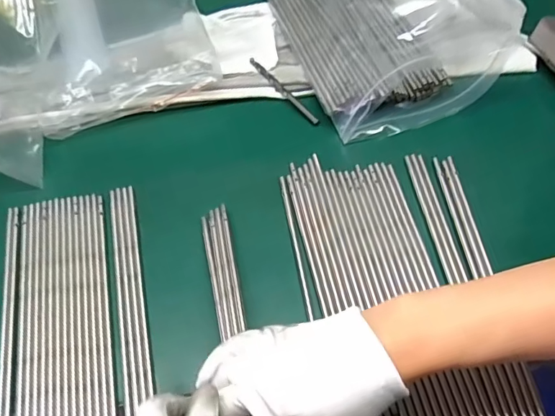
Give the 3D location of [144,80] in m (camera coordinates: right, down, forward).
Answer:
(-0.139, -0.127, 0.524)

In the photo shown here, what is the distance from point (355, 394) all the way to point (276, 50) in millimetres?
398

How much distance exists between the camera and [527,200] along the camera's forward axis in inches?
22.66

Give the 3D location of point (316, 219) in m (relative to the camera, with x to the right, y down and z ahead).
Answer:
(0.034, 0.014, 0.451)

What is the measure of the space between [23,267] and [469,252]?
393 millimetres

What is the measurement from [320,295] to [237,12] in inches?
14.65

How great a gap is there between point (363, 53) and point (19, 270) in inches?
15.65

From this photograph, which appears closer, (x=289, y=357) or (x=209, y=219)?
(x=289, y=357)

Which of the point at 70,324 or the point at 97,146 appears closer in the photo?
the point at 70,324

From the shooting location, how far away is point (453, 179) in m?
0.47

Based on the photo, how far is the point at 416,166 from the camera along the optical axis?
1.589ft

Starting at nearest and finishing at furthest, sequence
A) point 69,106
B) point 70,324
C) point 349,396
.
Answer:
point 349,396 → point 70,324 → point 69,106

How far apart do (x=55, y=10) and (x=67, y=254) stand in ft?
1.01

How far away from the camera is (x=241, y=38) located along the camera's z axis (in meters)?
0.58

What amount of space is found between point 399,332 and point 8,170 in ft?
1.27

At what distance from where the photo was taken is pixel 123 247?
1.438 ft

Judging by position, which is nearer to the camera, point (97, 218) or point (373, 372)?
point (373, 372)

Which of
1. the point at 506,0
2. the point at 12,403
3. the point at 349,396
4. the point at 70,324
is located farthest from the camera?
the point at 506,0

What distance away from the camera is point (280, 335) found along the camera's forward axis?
1.055 ft

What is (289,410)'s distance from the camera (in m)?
0.28

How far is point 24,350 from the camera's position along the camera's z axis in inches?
14.95

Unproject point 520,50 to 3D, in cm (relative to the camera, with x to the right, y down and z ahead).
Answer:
(25.2, -15.8, 55.7)

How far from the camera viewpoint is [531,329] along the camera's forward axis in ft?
0.94
